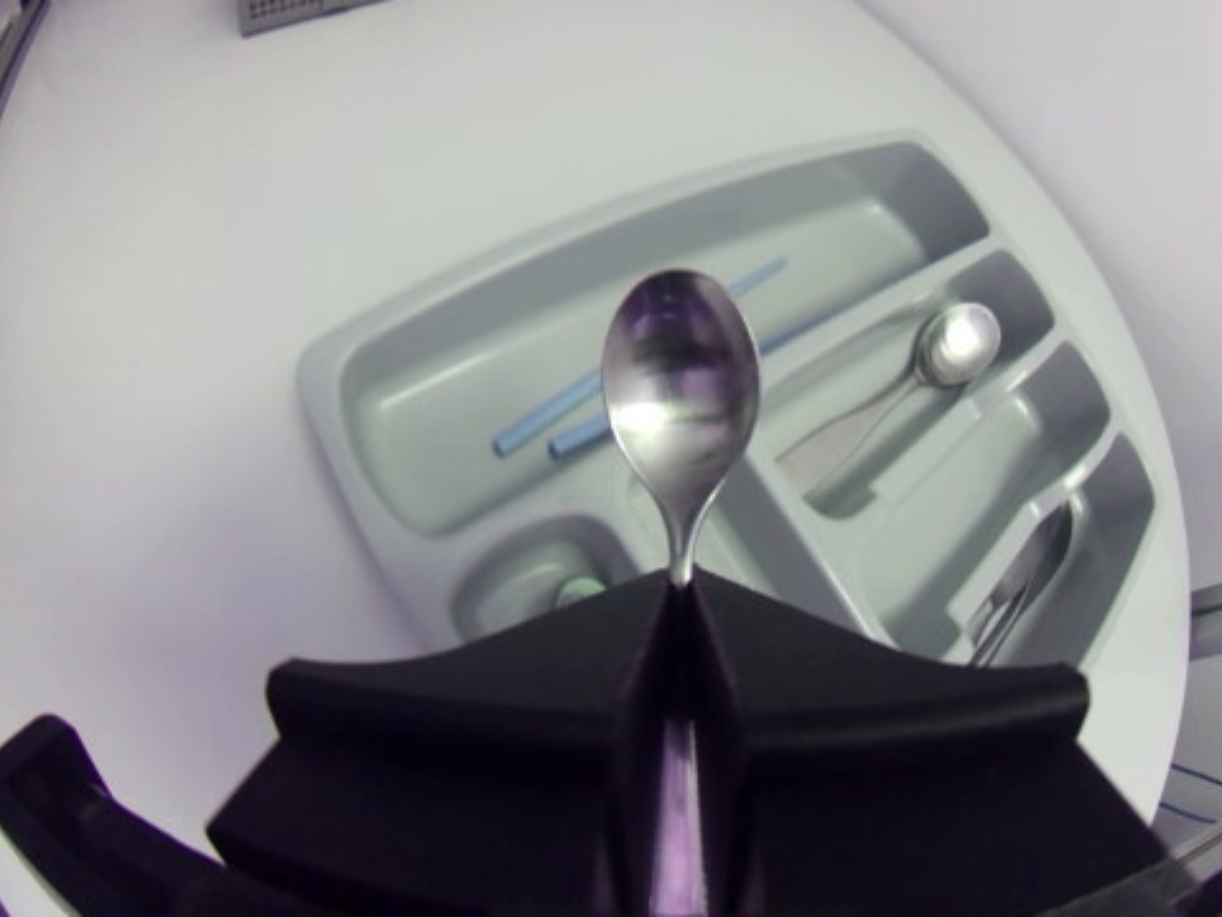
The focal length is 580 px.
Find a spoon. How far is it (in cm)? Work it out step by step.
Pixel: (678, 406)
Endpoints: (611, 436), (758, 418)
Apparent span = sqrt((758 - 611)^2 + (436 - 418)^2) = 148 px
Real span: about 2.6 cm
Depth = focal length * real span / apparent span = 580 * 2.6 / 148 = 10.2 cm
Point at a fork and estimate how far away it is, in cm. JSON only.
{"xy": [1024, 566], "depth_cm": 27.6}
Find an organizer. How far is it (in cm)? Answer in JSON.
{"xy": [418, 383], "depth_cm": 20.3}
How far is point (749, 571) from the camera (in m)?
0.208
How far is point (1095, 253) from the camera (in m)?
0.504
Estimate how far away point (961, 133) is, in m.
0.465
